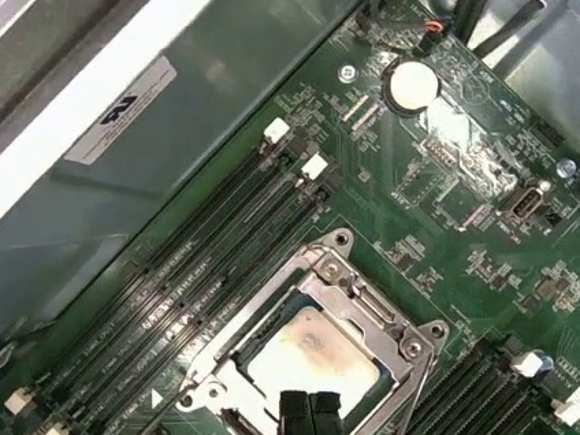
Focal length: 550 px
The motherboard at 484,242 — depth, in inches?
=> Its depth is about 9.1 inches.
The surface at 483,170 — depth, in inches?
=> Its depth is about 9.1 inches.
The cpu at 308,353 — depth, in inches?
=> Its depth is about 8.7 inches.
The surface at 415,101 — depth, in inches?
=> Its depth is about 8.8 inches.
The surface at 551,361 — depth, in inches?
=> Its depth is about 8.8 inches.
